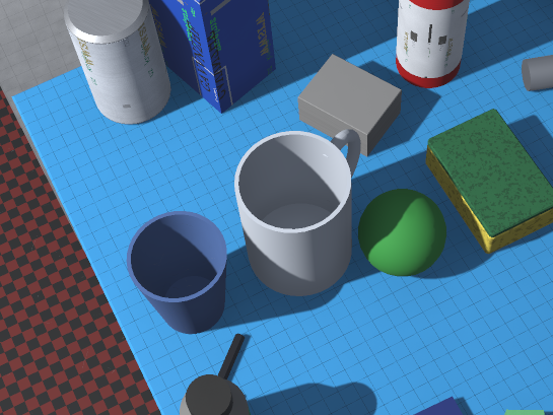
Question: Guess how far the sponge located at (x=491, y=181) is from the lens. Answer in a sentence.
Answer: From where the picture was taken, the sponge located at (x=491, y=181) is about 84.6 cm away.

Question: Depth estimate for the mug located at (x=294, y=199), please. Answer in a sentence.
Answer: The range from the camera to the mug located at (x=294, y=199) is 87.7 cm.

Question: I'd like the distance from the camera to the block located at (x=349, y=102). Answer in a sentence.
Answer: The block located at (x=349, y=102) is at a depth of 88.9 cm.

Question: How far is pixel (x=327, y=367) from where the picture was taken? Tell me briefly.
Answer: The z-distance from the camera to pixel (x=327, y=367) is 82.1 cm.

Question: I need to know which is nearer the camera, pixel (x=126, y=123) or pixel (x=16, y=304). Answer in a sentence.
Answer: Comparing pixel (x=126, y=123) and pixel (x=16, y=304), the smaller distance from the camera belongs to pixel (x=126, y=123).

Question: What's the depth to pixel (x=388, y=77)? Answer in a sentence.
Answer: From the look of it, pixel (x=388, y=77) is 94.0 cm from the camera.

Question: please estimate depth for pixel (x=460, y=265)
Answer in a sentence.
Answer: From the look of it, pixel (x=460, y=265) is 85.4 cm from the camera.

